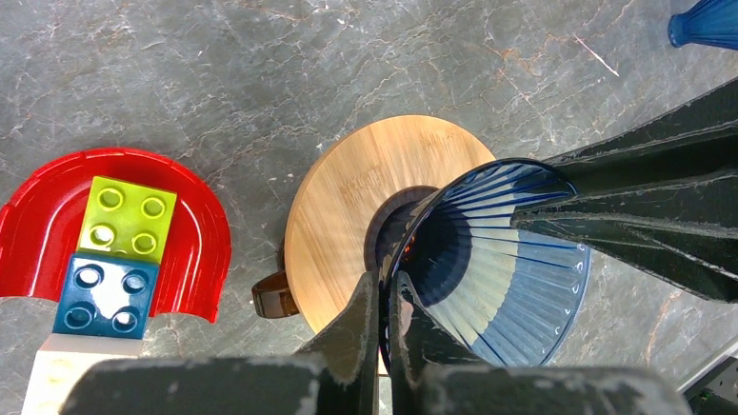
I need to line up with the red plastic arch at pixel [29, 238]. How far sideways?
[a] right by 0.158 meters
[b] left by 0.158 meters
[b]
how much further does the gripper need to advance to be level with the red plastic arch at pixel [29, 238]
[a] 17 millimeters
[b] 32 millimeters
[b]
